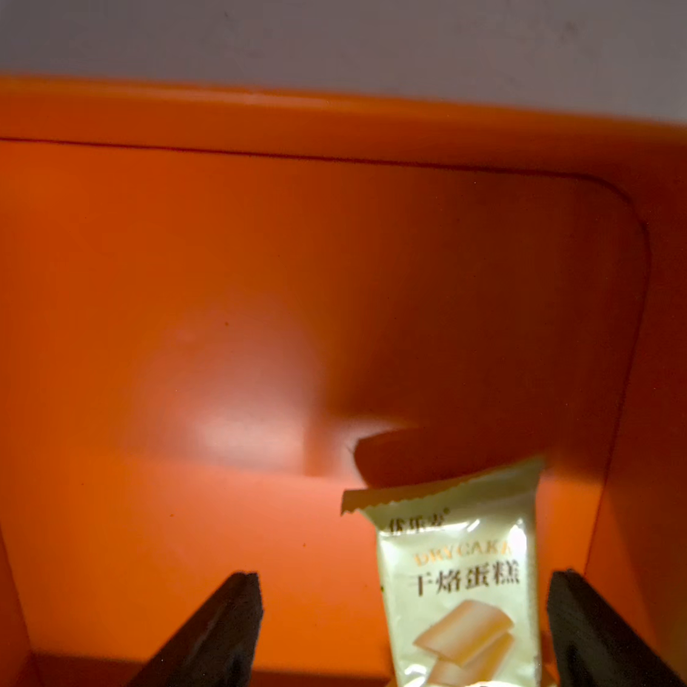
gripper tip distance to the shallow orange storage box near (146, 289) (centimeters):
9.6
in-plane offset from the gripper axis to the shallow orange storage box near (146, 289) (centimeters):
6.7 to the left / 5.6 up
